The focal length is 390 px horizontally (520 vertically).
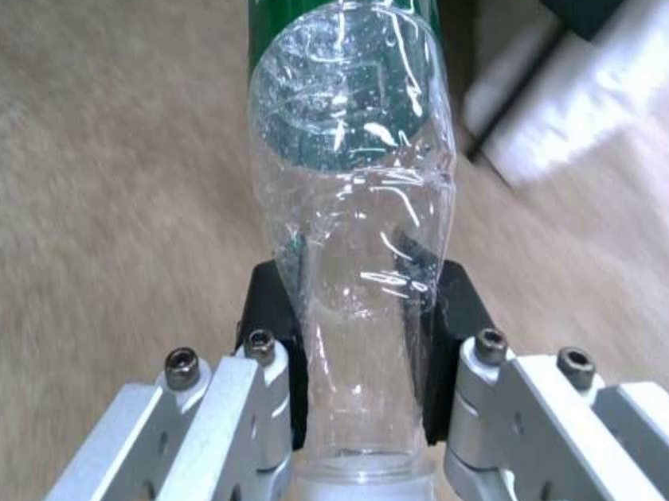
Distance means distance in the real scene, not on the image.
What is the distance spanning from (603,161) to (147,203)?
1010 mm

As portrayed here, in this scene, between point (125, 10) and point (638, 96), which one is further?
point (638, 96)

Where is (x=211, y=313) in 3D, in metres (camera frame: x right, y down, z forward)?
(-0.105, 0.040, 0.325)

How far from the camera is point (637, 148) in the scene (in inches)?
44.36

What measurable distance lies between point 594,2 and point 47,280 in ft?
2.049

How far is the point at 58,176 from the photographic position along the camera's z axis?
319 mm

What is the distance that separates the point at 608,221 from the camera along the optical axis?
79.1 cm

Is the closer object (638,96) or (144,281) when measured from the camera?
(144,281)

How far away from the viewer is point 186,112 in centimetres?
41.4

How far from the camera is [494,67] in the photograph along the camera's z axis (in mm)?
624

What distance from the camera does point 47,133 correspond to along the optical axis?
0.332 metres

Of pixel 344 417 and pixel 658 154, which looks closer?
pixel 344 417

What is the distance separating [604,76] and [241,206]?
0.487 metres

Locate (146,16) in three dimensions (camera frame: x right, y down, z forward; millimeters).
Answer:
(-224, -209, 454)

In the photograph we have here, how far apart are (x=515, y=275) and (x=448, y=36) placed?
45.4 cm

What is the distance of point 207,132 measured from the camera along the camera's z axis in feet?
1.361

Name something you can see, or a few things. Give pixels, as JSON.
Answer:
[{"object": "bottle", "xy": [351, 176]}]

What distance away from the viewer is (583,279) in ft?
2.091
